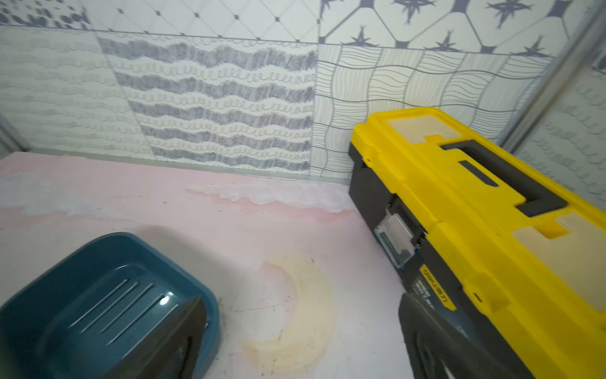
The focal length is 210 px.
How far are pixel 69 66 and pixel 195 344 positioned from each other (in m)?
0.635

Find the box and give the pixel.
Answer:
(40, 308)

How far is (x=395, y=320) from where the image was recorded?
0.313 m

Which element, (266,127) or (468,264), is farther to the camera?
(266,127)

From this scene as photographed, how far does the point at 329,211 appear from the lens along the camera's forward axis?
45.6 centimetres

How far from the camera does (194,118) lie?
1.602 feet

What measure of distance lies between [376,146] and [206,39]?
35.3 centimetres

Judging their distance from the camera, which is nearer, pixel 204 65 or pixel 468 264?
pixel 468 264

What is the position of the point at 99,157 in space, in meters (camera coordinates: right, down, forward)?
(-0.537, -0.069, 0.567)

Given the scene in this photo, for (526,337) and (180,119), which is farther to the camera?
(180,119)

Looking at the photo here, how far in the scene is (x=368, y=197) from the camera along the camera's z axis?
39.2 centimetres

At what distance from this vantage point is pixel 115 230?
1.344 ft

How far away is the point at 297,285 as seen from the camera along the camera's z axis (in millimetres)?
344

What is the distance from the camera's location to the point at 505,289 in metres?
0.188

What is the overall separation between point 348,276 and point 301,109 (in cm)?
31.8

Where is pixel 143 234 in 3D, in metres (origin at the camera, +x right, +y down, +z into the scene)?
(-0.298, 0.088, 0.404)

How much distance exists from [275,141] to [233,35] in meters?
0.206

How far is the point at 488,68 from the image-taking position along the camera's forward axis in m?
0.376
